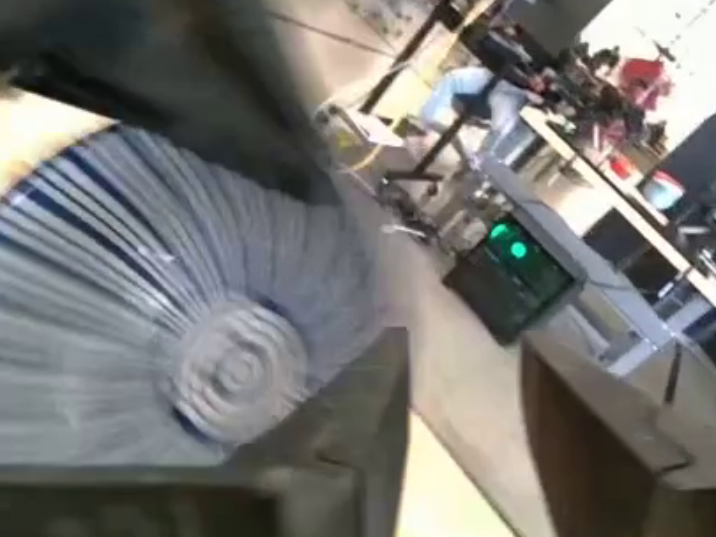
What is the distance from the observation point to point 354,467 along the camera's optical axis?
6.0 cm

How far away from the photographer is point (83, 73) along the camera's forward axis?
0.438 ft

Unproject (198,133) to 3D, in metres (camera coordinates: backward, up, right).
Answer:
(-0.152, 0.035, -0.041)

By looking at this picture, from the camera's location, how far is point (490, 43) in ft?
7.46

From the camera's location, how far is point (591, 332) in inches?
107.50

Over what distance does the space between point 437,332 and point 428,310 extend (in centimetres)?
11.0

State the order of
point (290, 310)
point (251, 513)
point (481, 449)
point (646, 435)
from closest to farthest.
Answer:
1. point (251, 513)
2. point (646, 435)
3. point (290, 310)
4. point (481, 449)

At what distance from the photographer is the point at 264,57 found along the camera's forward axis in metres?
0.15

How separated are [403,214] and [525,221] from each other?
541 mm

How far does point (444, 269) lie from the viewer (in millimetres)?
2572

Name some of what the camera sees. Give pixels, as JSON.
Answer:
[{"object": "bowl", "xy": [144, 332]}]

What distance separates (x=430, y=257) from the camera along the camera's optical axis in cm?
258.2

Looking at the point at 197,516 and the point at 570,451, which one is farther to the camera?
the point at 570,451

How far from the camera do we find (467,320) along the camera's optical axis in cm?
239.7

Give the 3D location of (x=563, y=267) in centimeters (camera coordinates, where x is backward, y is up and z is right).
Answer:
(-230.8, 0.3, 85.5)

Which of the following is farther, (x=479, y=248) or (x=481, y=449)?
(x=479, y=248)

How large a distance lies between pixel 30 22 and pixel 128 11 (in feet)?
0.07
